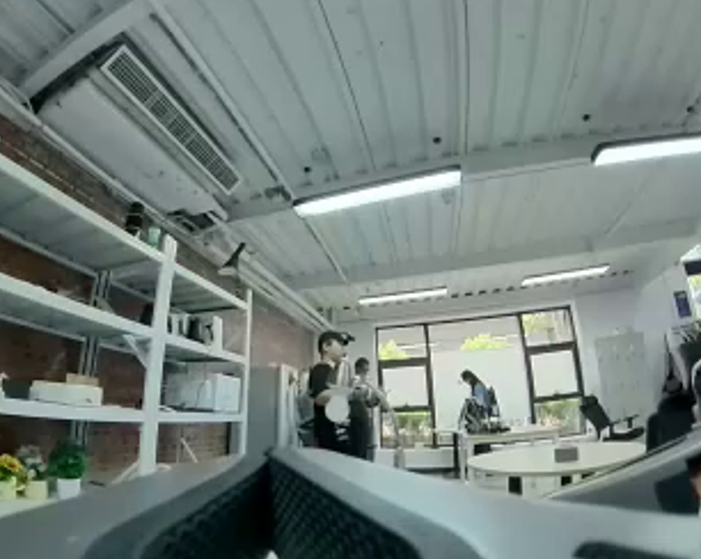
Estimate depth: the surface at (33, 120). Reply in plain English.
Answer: Measured from the camera, the surface at (33, 120) is 123.1cm away.
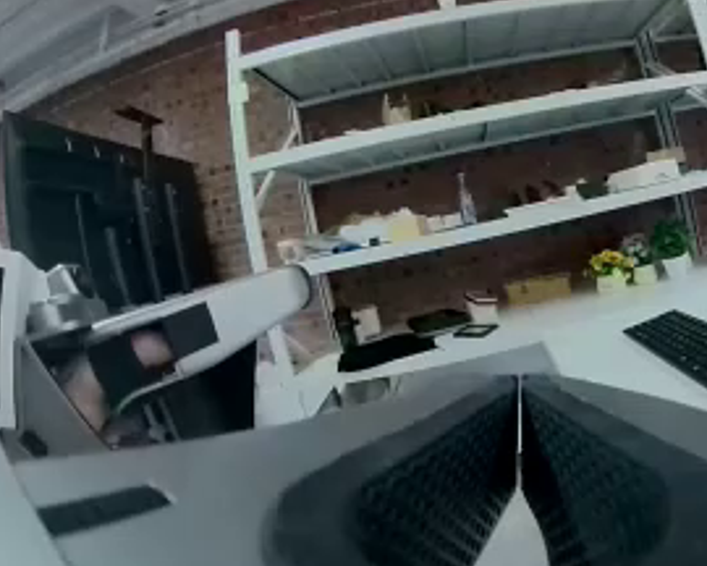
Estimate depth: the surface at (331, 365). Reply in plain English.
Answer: Measured from the camera, the surface at (331, 365) is 159.1cm away.
